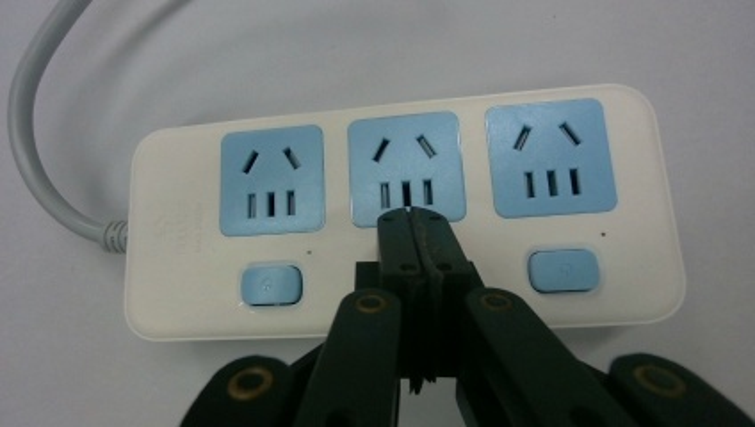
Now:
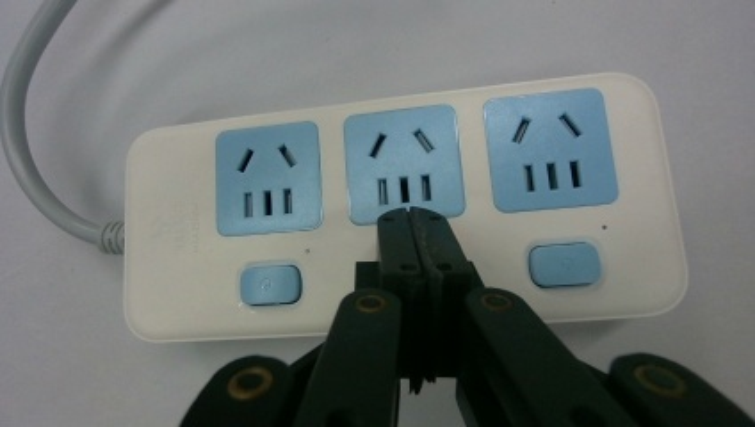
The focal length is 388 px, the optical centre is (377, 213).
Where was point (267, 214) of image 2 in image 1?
[271, 215]
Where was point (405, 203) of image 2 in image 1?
[406, 206]
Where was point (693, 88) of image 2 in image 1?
[690, 102]
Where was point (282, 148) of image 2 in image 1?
[286, 151]
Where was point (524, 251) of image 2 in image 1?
[524, 256]
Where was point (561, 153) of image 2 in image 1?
[561, 161]
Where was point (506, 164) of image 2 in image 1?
[507, 171]
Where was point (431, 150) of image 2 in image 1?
[433, 155]
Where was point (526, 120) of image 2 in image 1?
[527, 128]
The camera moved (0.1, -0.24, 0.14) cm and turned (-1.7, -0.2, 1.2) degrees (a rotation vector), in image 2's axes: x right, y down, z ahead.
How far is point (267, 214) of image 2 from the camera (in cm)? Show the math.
In image 1: (271, 215)
Lens distortion: small
With the camera's turn undone = (271, 215) rotated by (1.7, 0.2, -1.2) degrees = (272, 206)
Parallax in y = 206 − 214 = -8 px, too small to triangulate
Depth by eye ≈ 11.9 cm
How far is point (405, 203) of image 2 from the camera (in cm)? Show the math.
In image 1: (406, 206)
Lens distortion: small
With the camera's turn undone = (406, 206) rotated by (1.7, 0.2, -1.2) degrees = (407, 194)
Parallax in y = 194 − 203 = -9 px, too small to triangulate
Depth by eye ≈ 11.4 cm
